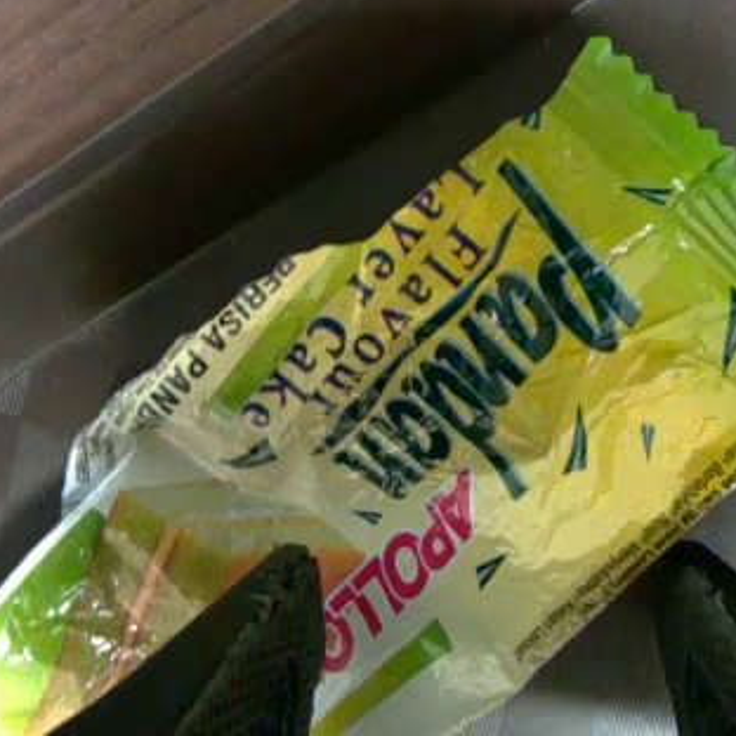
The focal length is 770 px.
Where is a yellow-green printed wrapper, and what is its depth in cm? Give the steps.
Pixel: (506, 380)
Edges: (361, 243), (642, 570)
Size in pixels = sqrt((642 - 361)^2 + (570 - 243)^2) = 431 px
Actual size ≈ 4.7 cm
Depth = focal length * actual size / size in pixels = 770 * 4.7 / 431 = 8.4 cm
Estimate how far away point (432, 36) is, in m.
0.10
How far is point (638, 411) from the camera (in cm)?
8.1
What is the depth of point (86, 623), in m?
0.09
